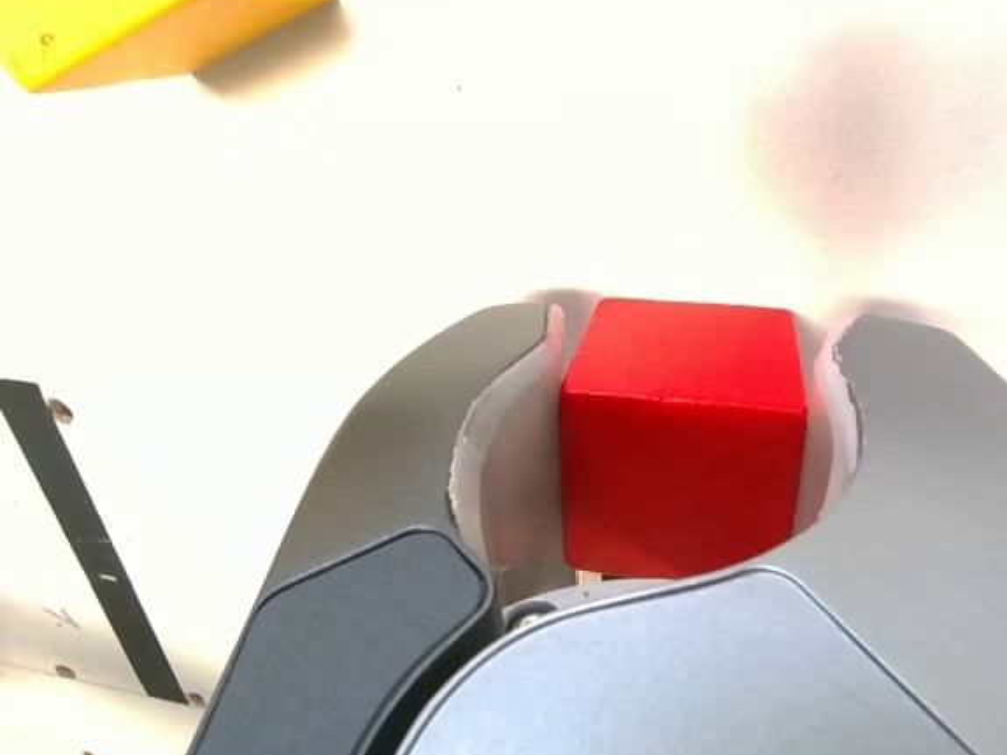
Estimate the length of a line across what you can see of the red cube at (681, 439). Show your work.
Actual size ≈ 3.9 cm
Endpoints: (561, 434), (802, 445)
Size in the image = √((802 - 561)² + (445 - 434)²) = 241 px
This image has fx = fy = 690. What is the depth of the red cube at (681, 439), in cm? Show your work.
Depth = focal length × actual size / size in the image = 690 × 3.9 / 241 = 11.2 cm
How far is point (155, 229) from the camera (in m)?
0.17
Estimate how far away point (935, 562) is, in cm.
6.2
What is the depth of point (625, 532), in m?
0.12
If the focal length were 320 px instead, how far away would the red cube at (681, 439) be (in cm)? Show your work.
Depth = focal length × actual size / size in the image = 320 × 3.9 / 241 = 5.2 cm
